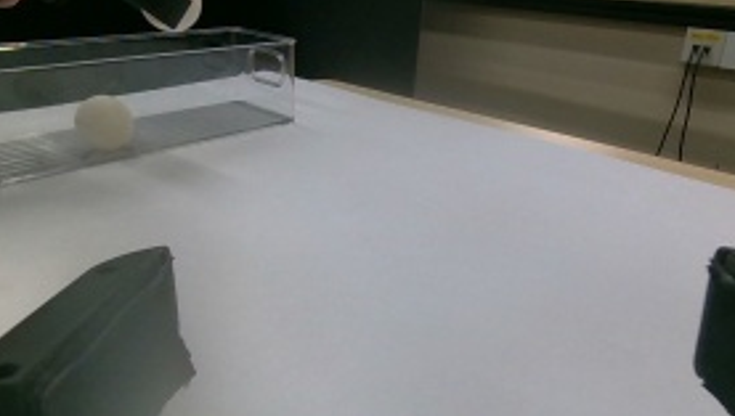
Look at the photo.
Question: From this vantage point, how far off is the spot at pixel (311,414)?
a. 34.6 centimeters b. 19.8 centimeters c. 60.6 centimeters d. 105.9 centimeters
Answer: b. 19.8 centimeters

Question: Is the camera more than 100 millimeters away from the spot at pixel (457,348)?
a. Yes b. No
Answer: a. Yes

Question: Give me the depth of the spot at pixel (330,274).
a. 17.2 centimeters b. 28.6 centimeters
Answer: b. 28.6 centimeters

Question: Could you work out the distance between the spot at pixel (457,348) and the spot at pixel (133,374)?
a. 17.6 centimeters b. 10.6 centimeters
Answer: a. 17.6 centimeters

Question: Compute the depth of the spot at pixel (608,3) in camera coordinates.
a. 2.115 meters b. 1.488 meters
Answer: b. 1.488 meters

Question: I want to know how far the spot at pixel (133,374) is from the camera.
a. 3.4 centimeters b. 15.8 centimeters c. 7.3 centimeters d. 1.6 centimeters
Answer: c. 7.3 centimeters

